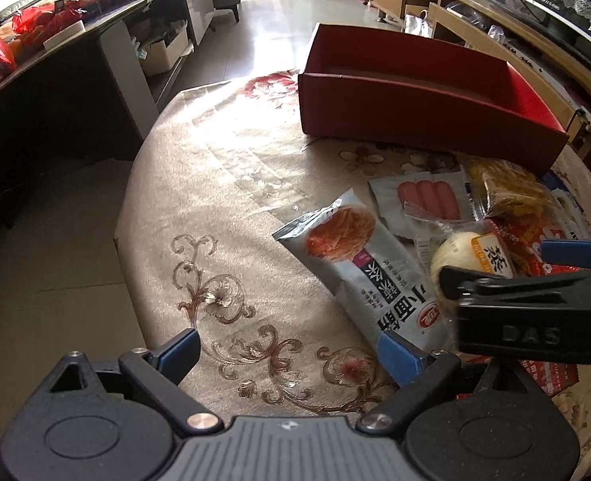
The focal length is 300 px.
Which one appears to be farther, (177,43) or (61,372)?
(177,43)

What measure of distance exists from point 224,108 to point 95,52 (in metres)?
0.274

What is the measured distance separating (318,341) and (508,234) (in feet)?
0.564

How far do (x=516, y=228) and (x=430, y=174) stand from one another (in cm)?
8.9

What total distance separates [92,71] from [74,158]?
8.69 inches

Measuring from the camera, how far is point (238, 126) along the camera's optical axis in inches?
11.11

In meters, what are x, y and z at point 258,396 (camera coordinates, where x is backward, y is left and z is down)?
(-0.157, 0.022, 0.092)

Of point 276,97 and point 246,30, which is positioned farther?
point 246,30

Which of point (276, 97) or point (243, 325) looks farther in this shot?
point (276, 97)

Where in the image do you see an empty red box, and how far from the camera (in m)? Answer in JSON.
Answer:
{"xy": [425, 95], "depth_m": 0.206}

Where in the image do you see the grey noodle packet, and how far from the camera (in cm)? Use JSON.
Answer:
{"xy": [361, 267], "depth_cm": 17.4}

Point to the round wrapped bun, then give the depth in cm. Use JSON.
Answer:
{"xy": [469, 259], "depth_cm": 15.1}

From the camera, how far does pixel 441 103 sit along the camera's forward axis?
8.18 inches

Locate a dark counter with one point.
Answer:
(47,67)

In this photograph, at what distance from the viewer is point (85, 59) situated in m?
0.313

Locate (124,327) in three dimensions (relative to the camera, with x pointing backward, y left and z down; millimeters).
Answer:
(-441, 300, 147)

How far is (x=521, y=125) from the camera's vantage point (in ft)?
0.656

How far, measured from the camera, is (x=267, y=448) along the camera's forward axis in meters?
0.048

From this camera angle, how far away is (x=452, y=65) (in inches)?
12.06

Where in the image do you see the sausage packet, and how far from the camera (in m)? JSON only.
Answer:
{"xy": [425, 199], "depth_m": 0.214}

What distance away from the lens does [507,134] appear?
21.4 cm

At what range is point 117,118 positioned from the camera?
1.409ft

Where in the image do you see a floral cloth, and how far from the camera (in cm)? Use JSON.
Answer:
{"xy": [227, 211], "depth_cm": 22.7}
